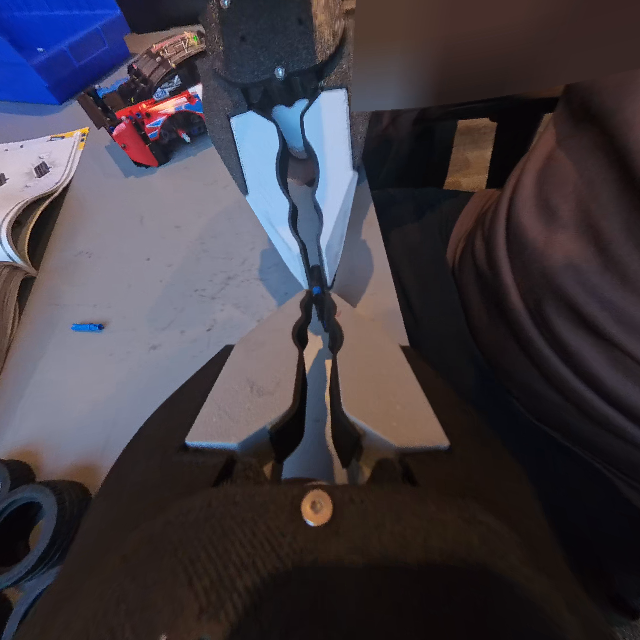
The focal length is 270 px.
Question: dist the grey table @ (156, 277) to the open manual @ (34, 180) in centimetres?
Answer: 24.8

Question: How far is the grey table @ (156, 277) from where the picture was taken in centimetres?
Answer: 23.4

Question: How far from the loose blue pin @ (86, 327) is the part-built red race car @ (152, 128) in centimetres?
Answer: 22.5

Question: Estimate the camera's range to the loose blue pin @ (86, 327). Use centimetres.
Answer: 20.8

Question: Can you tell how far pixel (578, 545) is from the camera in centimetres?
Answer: 20.0

